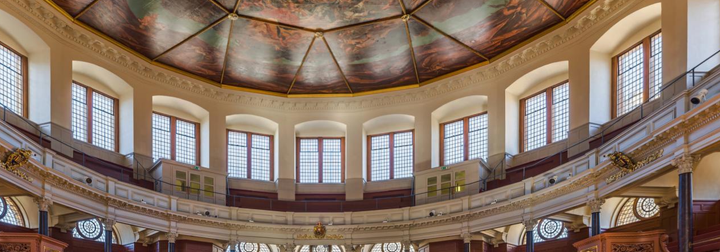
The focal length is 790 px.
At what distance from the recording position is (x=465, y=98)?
1388 inches

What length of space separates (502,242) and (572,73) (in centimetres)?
791

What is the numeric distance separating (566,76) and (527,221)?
20.4ft

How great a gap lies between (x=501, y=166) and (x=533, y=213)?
383cm

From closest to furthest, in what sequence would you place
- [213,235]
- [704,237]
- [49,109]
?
[704,237]
[49,109]
[213,235]

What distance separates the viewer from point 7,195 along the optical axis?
23767 mm

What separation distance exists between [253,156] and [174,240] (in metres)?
7.62

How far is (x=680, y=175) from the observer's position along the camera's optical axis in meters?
21.0

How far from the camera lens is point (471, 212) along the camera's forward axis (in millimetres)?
32113

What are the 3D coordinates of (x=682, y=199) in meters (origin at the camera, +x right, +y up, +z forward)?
(8.21, -1.87, 20.50)

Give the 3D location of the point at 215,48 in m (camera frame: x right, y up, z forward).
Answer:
(-6.11, 3.29, 33.05)

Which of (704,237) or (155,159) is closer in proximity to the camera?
(704,237)

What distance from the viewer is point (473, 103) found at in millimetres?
35705

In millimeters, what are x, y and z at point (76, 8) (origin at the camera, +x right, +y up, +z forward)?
(-10385, 4324, 28359)

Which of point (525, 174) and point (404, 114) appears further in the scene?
point (404, 114)

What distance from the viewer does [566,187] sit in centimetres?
2766

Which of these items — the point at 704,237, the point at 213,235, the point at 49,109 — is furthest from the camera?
the point at 213,235

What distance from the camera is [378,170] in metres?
38.6

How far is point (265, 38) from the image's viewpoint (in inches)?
1288

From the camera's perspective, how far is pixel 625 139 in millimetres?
24495

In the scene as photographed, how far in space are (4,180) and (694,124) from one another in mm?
19027

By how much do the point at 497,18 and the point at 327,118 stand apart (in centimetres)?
1147

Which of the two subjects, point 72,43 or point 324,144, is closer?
point 72,43
